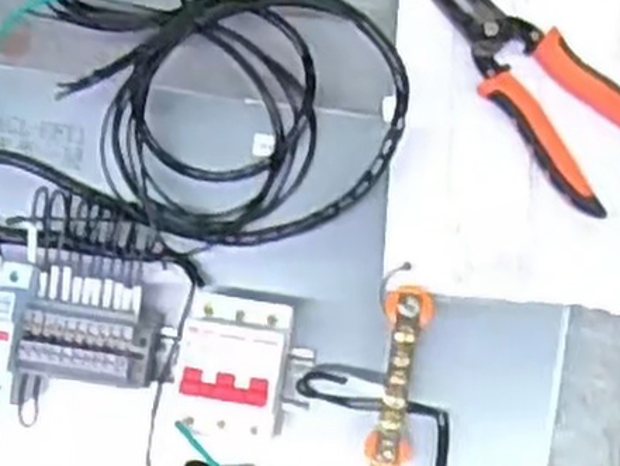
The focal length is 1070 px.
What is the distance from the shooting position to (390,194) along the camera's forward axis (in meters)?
0.637

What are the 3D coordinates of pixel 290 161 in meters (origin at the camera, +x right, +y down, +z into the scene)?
(-0.012, -0.042, 0.644)

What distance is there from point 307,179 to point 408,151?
2.42 inches

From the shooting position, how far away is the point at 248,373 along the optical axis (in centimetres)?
56.0

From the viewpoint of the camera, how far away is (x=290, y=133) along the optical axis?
64.3 centimetres

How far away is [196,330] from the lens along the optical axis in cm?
56.7

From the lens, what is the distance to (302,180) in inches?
25.46

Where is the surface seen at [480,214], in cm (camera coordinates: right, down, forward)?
(9.8, -1.0, 63.2)

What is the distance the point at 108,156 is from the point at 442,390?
0.235m

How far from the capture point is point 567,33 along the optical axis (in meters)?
0.659

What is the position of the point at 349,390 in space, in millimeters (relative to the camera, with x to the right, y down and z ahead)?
(22, 89, 602)

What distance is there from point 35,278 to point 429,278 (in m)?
0.225

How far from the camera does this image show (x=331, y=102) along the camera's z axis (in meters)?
0.649

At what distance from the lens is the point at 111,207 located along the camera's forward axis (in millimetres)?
621

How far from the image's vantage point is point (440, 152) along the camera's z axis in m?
0.640

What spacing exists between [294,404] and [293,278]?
76 millimetres

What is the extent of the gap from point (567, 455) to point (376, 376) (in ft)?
0.398

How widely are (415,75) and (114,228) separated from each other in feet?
0.654
